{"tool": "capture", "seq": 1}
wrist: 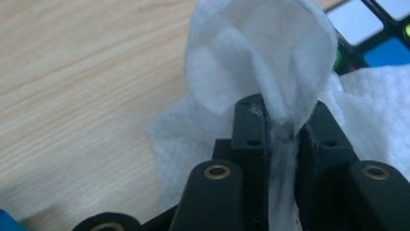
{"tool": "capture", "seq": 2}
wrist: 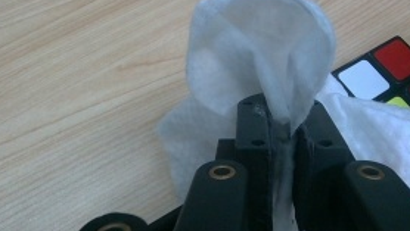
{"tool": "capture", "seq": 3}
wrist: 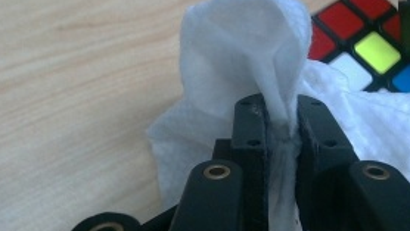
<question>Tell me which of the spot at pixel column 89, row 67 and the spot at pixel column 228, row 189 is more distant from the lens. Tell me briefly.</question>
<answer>The spot at pixel column 89, row 67.</answer>
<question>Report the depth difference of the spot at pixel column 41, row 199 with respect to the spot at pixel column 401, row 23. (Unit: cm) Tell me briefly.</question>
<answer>The gap is 3.3 centimetres.</answer>
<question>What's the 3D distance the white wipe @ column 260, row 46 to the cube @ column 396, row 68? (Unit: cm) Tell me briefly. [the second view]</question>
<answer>I'd say 5.9 centimetres.</answer>
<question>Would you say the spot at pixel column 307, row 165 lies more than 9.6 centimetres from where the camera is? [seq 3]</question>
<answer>no</answer>
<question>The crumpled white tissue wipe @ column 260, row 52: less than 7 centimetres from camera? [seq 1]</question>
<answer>no</answer>
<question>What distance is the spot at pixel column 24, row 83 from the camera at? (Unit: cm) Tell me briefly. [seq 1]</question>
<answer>17.0 centimetres or so.</answer>
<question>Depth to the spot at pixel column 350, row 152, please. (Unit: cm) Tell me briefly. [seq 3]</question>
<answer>The depth is 6.6 centimetres.</answer>
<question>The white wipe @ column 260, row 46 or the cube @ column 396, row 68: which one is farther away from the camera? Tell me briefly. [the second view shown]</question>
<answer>The cube is further.</answer>
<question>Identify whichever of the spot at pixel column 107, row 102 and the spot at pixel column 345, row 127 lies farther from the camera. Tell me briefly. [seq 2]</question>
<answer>That's the spot at pixel column 107, row 102.</answer>
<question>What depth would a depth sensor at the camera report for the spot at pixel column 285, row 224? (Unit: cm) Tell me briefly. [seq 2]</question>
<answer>The camera is 8.4 centimetres from the spot at pixel column 285, row 224.</answer>
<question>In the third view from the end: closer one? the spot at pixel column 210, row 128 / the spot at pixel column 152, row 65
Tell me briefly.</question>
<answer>Should be the spot at pixel column 210, row 128.</answer>
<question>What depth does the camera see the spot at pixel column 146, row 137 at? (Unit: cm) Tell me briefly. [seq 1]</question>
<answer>That's 15.2 centimetres.</answer>
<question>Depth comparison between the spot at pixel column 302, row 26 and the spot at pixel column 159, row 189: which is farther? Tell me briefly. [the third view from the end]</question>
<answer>Looks like the spot at pixel column 159, row 189.</answer>
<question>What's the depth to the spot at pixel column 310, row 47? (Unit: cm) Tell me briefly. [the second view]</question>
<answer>8.1 centimetres.</answer>
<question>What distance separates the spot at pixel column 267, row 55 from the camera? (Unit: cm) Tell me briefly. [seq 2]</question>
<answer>Roughly 8.5 centimetres.</answer>
